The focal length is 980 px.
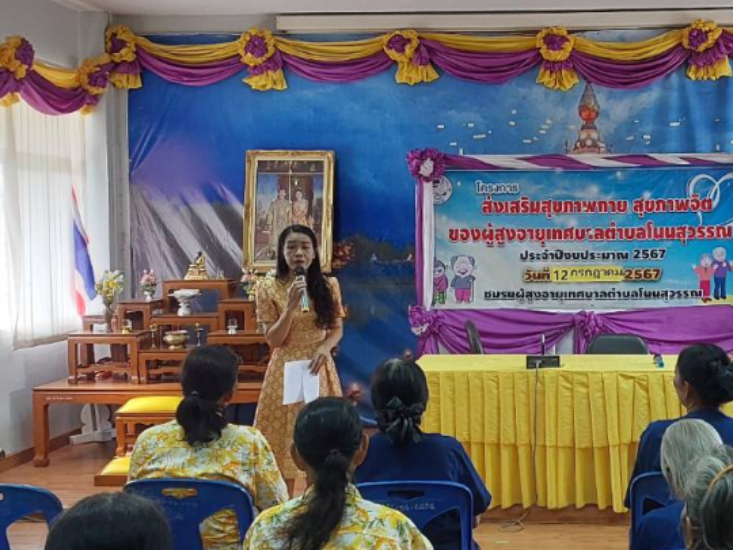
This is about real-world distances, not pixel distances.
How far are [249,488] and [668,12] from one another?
17.4 ft

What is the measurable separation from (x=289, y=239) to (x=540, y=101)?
301 centimetres

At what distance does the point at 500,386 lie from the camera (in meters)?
5.07

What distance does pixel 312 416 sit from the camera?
2365 millimetres

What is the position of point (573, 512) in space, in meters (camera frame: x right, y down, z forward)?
(1.13, 1.29, 5.22)

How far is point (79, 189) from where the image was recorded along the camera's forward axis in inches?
302

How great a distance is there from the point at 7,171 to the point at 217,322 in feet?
5.40

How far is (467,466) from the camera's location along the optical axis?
3204mm

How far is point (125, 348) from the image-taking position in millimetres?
7064

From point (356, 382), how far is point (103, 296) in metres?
1.87

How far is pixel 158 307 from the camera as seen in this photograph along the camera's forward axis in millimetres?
7106

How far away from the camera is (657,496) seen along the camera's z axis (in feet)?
10.0

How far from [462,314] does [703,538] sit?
557cm

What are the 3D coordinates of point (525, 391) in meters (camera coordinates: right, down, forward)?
(0.84, 0.61, 5.04)

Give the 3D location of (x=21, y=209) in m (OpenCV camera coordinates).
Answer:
(-2.23, -0.43, 6.94)

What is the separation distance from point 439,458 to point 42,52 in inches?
203

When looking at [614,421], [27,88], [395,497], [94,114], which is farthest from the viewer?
[94,114]

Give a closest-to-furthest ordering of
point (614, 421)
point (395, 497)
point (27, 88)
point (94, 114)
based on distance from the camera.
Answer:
point (395, 497)
point (614, 421)
point (27, 88)
point (94, 114)

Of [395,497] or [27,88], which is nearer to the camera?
[395,497]

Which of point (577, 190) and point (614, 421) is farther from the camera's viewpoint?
point (577, 190)

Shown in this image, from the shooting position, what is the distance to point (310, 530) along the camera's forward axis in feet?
7.09

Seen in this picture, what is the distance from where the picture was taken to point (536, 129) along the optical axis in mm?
7197
